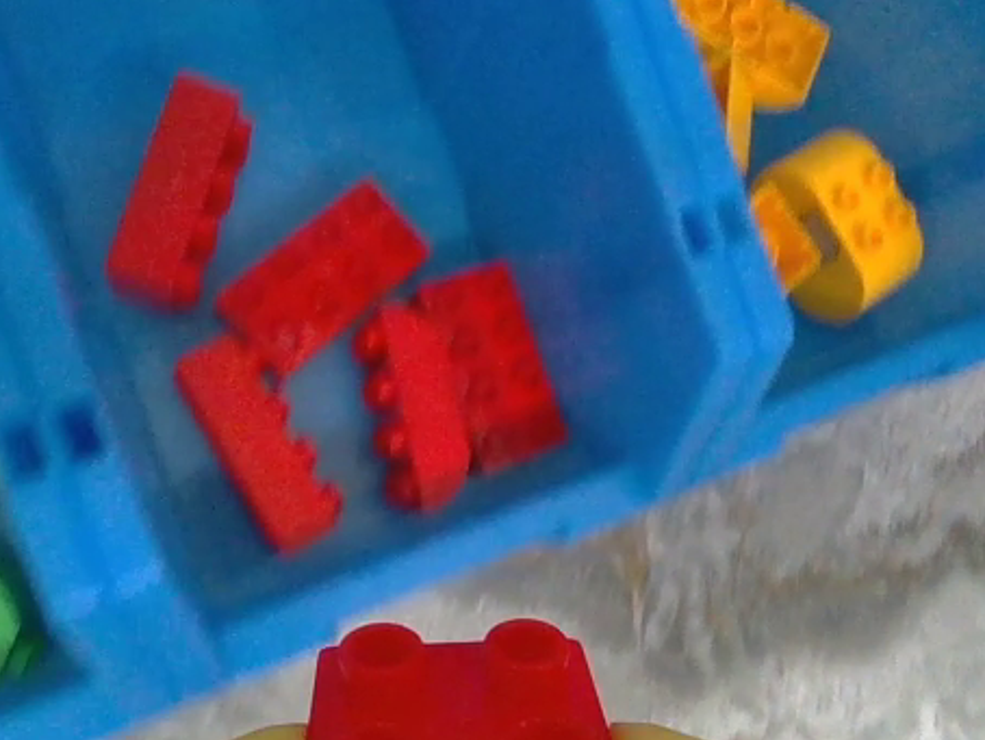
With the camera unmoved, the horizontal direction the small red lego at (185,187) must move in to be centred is right.
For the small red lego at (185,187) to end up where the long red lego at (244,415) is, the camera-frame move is 1.7 centimeters to the right, 6.5 centimeters down and 0.0 centimeters forward.
